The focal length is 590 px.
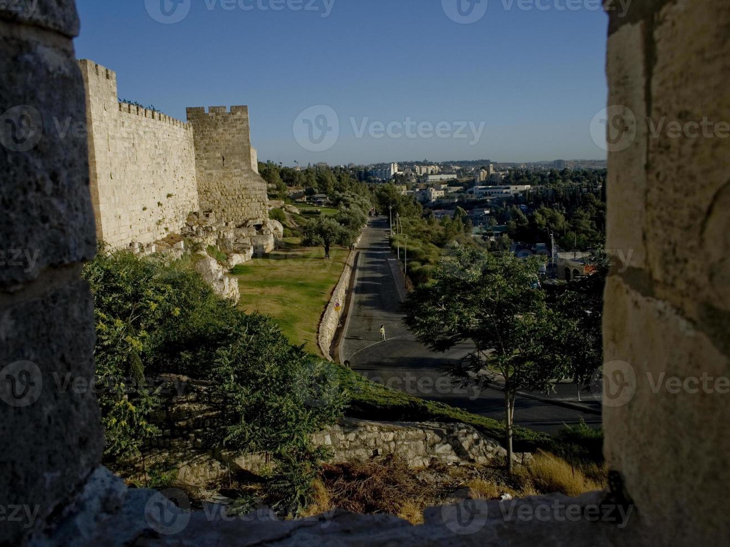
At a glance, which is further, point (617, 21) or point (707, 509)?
point (617, 21)

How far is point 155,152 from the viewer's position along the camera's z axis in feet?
67.4

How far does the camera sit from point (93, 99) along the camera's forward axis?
50.0ft

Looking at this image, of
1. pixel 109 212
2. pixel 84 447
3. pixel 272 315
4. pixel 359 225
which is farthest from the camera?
pixel 359 225

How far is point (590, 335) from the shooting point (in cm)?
1182

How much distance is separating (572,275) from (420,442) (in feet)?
20.1

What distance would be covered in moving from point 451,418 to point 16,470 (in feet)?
36.9

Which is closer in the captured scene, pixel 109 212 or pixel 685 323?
pixel 685 323

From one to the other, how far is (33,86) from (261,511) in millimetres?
1640

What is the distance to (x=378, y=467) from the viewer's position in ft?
31.3

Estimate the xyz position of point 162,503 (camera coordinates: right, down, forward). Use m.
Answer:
(-0.60, 0.68, 1.73)

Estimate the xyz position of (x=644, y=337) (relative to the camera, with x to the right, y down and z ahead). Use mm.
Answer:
(622, 142, 1325)

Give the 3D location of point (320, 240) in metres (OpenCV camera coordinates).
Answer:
(-2.53, -1.90, 33.74)

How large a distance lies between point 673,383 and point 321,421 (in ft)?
28.9

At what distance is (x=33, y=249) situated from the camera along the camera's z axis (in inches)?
54.1

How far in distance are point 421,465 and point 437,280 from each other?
389cm

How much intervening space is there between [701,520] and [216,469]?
29.4 feet

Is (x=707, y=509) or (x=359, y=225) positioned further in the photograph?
(x=359, y=225)

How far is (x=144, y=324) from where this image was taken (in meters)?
9.45

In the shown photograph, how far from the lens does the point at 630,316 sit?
1405mm

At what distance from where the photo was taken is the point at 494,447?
1078cm

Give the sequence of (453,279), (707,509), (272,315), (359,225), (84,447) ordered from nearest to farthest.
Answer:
1. (707,509)
2. (84,447)
3. (453,279)
4. (272,315)
5. (359,225)

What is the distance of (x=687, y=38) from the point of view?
1115mm
